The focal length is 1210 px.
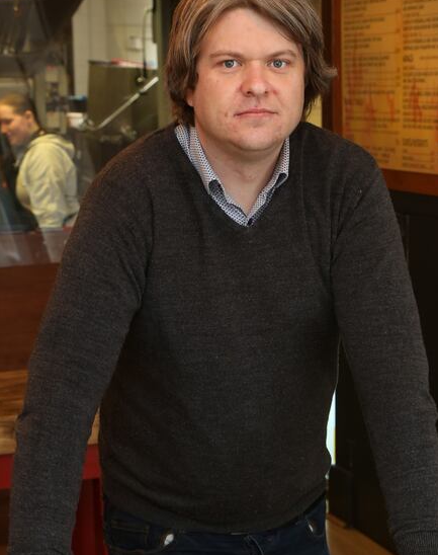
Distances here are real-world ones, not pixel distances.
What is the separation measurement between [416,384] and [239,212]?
0.38m

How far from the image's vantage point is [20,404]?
3252 millimetres

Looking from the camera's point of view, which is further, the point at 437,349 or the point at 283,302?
the point at 437,349

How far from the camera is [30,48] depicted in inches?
196

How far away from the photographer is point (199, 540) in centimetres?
192

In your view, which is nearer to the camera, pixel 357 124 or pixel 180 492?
pixel 180 492

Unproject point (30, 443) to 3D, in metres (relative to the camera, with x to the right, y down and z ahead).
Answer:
(-0.26, 0.23, 1.69)

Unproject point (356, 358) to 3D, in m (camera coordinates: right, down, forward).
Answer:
(0.21, 0.12, 1.82)

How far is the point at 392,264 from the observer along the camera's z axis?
184cm

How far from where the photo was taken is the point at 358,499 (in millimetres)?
4740

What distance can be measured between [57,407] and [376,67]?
115 inches

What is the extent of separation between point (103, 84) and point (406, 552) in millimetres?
3685

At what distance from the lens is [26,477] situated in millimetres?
1670

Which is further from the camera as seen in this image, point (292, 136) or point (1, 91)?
point (1, 91)

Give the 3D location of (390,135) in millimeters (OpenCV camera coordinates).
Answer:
(615, -508, 4303)

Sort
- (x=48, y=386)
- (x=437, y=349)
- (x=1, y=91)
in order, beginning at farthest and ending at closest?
(x=1, y=91), (x=437, y=349), (x=48, y=386)

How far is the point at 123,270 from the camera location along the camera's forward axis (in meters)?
1.76

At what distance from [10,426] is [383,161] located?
1865mm

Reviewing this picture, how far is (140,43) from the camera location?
513 cm

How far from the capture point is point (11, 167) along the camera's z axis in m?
4.95

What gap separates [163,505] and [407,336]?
468 mm

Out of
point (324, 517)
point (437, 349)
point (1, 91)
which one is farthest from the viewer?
point (1, 91)

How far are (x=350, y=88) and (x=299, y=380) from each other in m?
2.85
